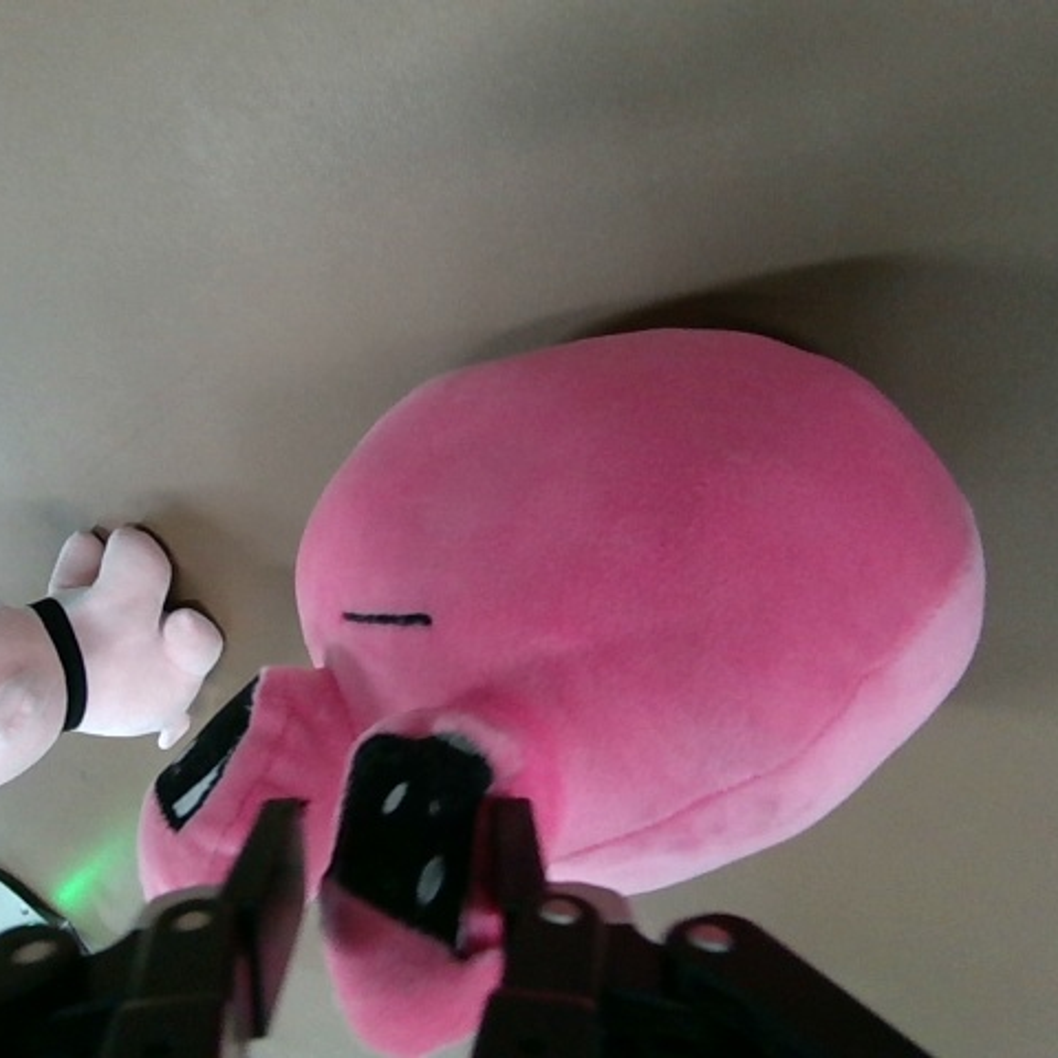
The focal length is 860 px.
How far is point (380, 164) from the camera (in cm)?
29.0
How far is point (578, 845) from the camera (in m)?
0.169
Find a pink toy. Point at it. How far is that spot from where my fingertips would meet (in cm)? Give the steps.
Where the fingertips would meet: pixel (394, 843), depth ≈ 16.4 cm
Pink toy: pixel (649, 585), depth ≈ 17.7 cm
Forward = object depth − fingertip depth = 17.7 − 16.4 = 1.3 cm
Right of the fingertips ≈ 5.2 cm
Down from the fingertips ≈ -4.9 cm
Straight-line distance = √(forward² + right² + down²) = √(1.3² + 5.2² + (-4.9)²) = 7.3 cm
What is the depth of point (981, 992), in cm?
35.4
